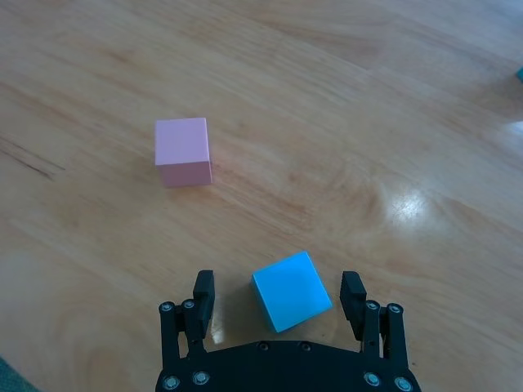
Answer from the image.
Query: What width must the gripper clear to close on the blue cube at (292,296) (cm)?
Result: 3.0 centimetres
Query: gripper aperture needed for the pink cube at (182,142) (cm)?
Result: 2.9 centimetres
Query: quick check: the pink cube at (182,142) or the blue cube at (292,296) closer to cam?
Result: The blue cube
